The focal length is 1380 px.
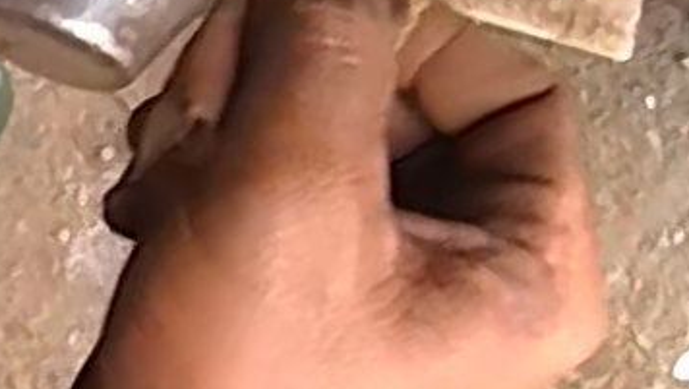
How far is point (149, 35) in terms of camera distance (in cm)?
23.8

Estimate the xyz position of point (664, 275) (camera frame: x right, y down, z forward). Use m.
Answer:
(0.155, 0.039, 0.668)

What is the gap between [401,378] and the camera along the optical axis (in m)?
0.23

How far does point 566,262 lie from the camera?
24.7 centimetres

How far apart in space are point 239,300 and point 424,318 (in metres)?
0.03

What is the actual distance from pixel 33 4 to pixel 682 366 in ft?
1.62

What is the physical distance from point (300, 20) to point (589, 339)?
77mm

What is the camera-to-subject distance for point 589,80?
68.8 cm

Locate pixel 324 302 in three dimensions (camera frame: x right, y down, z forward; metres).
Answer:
(-0.003, 0.017, 0.223)

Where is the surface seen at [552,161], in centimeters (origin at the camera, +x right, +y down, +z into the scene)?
(3.8, -0.6, 25.5)

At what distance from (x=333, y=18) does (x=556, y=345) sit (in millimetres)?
69

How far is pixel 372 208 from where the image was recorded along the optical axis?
0.763 ft

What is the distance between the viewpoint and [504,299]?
0.780ft

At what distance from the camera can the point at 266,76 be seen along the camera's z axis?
0.24 meters

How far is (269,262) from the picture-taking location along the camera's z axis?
22.0cm

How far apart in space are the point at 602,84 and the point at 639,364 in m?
0.14

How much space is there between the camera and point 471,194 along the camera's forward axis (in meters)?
0.26
